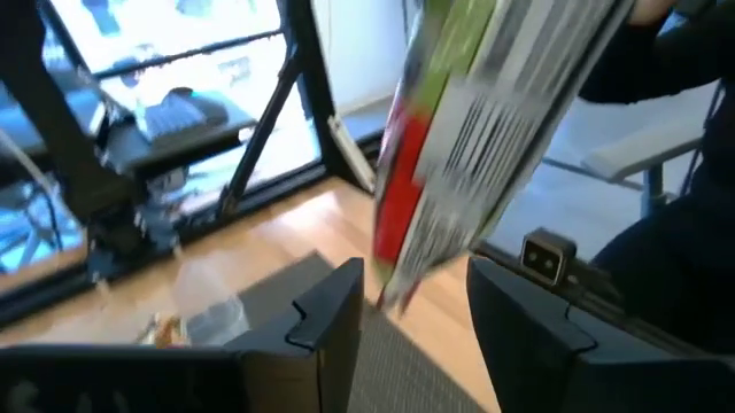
> distance from camera to point (419,289)? Report lengths in millimeters. No need to be exact. Digits only.
434
> Point (272,329) closer than point (662,195)? (yes/no)
yes
> farther from camera: point (554,244) or point (145,318)?
point (145,318)
> Which one is less deep in the scene, point (257,361) or point (32,324)?
point (257,361)
> How far is point (662,195) away from point (554,244)? Report lengths in millimeters. No need to be exact. Digits only.
332
